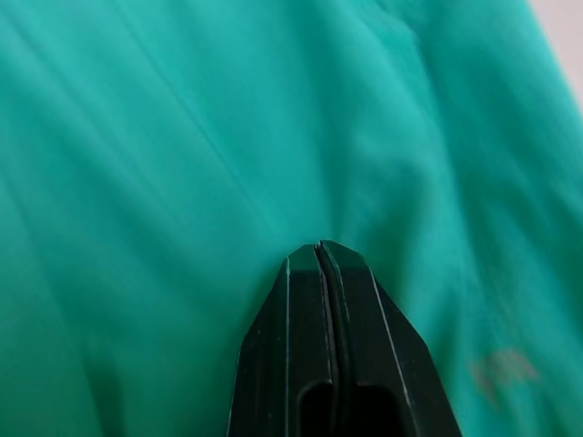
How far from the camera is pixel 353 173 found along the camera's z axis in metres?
0.096

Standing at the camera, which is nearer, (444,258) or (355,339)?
(355,339)

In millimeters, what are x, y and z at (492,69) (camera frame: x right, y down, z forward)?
(54, -40, 98)

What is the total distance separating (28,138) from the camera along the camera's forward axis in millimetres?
87

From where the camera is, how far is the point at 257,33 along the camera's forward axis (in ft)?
0.339

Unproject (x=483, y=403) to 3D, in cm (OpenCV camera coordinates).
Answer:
(4.2, 4.1, 8.1)

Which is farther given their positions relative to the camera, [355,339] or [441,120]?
[441,120]

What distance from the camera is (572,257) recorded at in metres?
0.085

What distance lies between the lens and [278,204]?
0.096 m

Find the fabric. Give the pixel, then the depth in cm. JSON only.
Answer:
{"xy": [180, 132], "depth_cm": 9.4}

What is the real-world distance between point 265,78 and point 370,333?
0.236 feet

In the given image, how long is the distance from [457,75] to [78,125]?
9.8 cm

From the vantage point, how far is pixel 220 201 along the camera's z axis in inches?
3.63

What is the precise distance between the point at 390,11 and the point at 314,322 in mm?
92

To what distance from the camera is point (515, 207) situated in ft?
0.297

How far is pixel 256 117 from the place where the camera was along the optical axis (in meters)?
0.099
